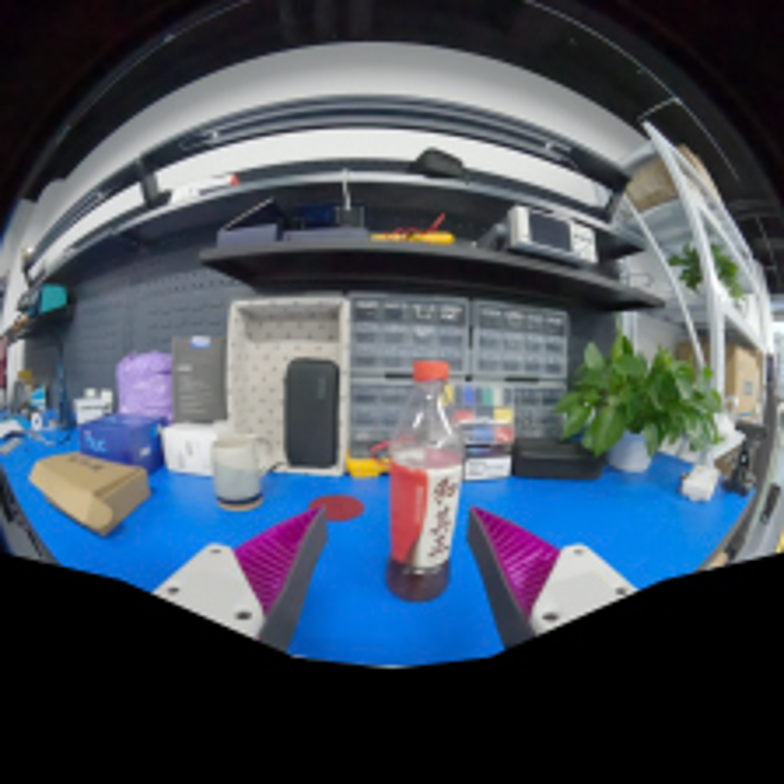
- which is nearer, the potted plant or the blue table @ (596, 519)
= blue table
- Depth check: which is nearer the camera, the white box or the small grey cup?
= small grey cup
- Camera distance of the dark speaker-like block? In mm, please. Digits only.
= 578
- Calculate the distance from the blue table to the potted plant @ (642, 397). In mm, please. Digits only.
= 301
